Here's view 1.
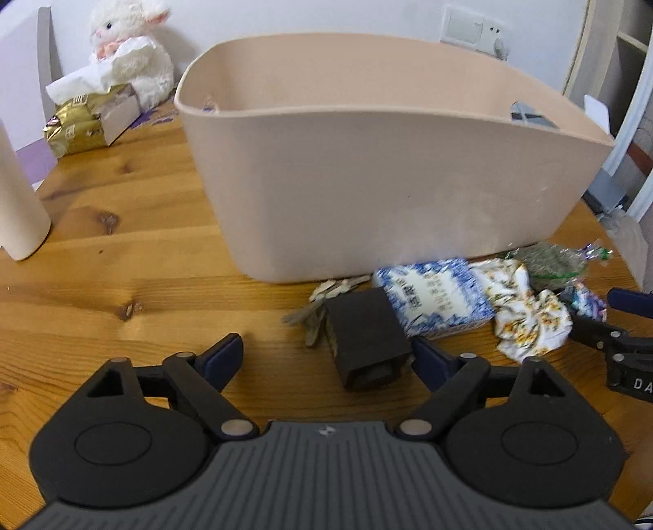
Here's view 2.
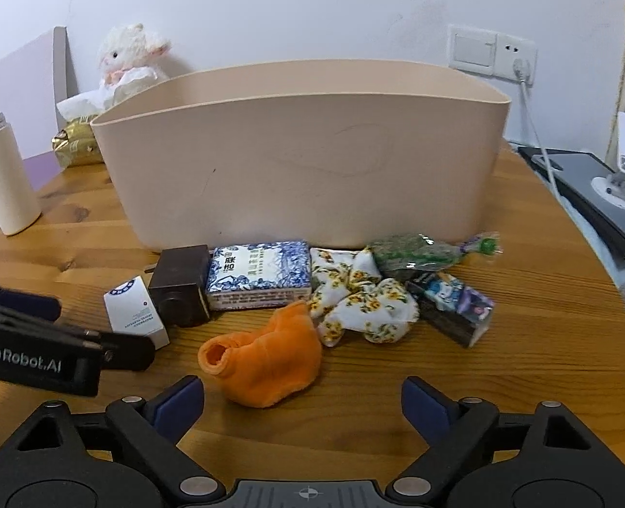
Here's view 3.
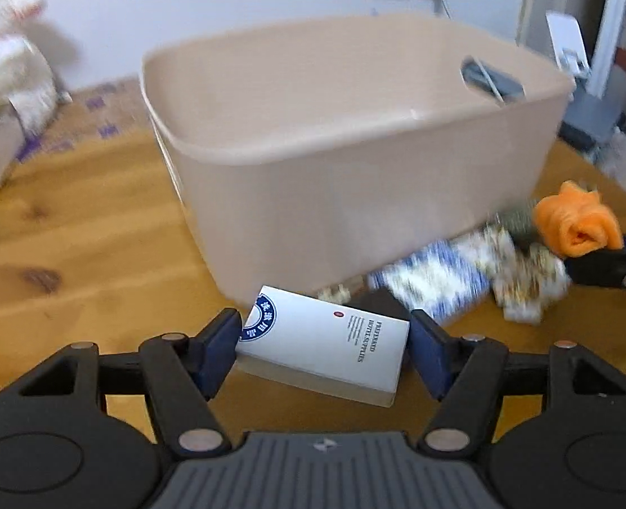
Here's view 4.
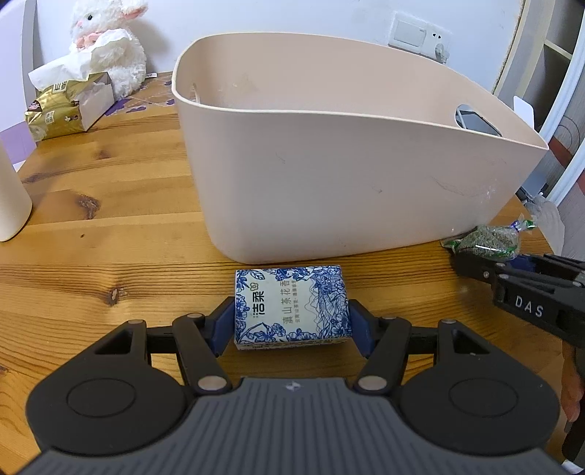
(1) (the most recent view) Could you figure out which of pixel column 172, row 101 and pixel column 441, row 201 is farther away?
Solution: Pixel column 172, row 101
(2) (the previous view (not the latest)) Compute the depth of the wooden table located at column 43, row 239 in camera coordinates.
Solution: Roughly 30.1 cm
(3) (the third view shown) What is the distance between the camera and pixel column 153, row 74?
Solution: Roughly 28.0 cm
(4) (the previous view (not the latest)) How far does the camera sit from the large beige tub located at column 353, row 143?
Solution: Roughly 18.3 cm
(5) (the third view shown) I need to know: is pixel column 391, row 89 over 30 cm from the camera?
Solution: Yep
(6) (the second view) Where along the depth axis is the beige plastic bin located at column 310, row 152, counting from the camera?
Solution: Roughly 20.9 cm
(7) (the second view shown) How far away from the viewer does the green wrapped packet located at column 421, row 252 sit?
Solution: Roughly 20.2 cm
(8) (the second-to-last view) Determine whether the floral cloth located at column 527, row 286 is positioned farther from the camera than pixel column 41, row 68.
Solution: Nope
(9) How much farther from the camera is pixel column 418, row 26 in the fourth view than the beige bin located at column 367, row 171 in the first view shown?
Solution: 30.7 cm
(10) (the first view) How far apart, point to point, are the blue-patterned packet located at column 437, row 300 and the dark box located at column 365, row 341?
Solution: Roughly 5.3 cm
